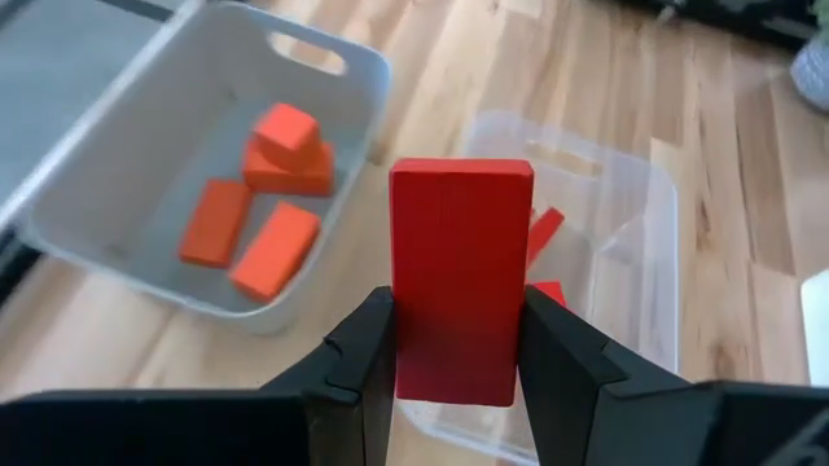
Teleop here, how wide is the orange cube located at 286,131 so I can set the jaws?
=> 1.7 inches
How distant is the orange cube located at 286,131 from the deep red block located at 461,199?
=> 8.4 inches
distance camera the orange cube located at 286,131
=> 10.6 inches
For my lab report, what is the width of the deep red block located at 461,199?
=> 1.1 inches
